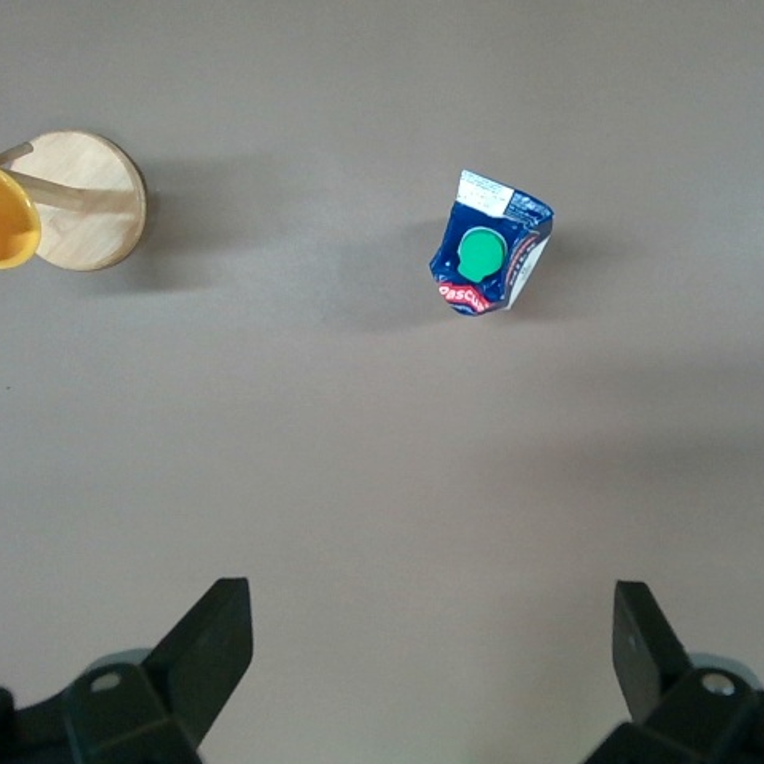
Tell me the sideways offset of the green cap at (483,247) relative to the end effector. Report lengths in cm. Return JSON. Count right as positive.
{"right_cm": 1.8}
For the green cap at (483,247), give the up-or-down offset from the gripper's boresight in the wrist image. Report lengths in cm. Return JSON. Positive means down.
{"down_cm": -13.6}
Work out how far the green cap at (483,247) is from the camera's viewpoint. Report lengths in cm. Return JSON.
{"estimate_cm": 42.8}
